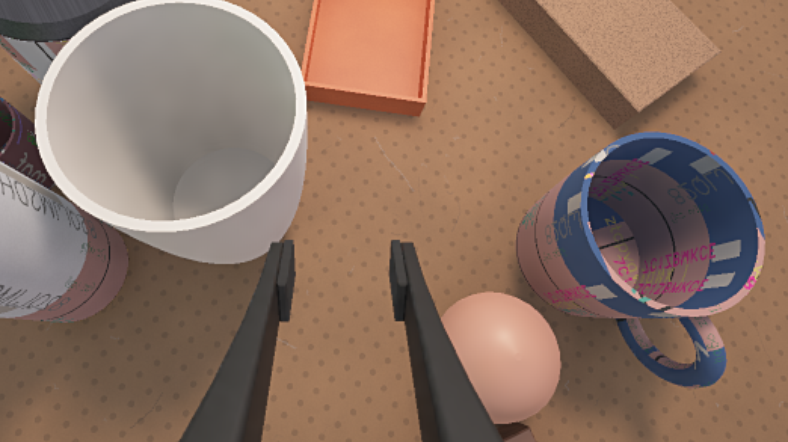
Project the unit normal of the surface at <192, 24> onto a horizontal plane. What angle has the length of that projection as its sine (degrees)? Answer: 90
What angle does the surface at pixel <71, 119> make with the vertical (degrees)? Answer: 1
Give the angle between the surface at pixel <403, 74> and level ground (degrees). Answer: 0
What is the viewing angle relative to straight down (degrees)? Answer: 17
